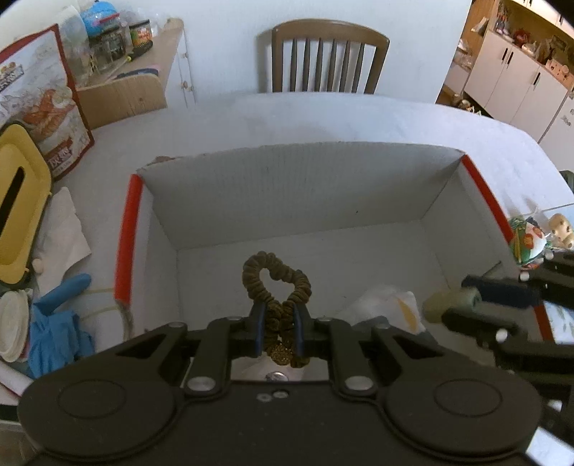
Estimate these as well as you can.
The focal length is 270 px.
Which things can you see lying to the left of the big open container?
Yellow tray-like item, blue cloth, crumpled white paper, printed packet
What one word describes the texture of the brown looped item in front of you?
Braided
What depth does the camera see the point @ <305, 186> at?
210 millimeters, roughly.
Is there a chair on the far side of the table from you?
Yes, there is
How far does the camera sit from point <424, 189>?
It's 232 millimeters away.
